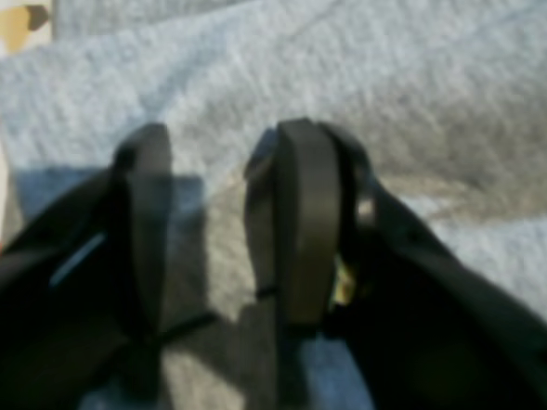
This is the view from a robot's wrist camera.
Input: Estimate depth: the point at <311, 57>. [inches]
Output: 4.6 inches
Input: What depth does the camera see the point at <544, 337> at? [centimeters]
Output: 6.4 centimeters
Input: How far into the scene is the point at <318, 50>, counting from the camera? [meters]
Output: 0.118 meters
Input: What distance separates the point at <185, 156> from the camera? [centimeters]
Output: 11.2 centimeters
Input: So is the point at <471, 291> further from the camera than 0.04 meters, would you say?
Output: yes
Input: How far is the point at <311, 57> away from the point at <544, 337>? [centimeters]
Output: 7.7 centimeters
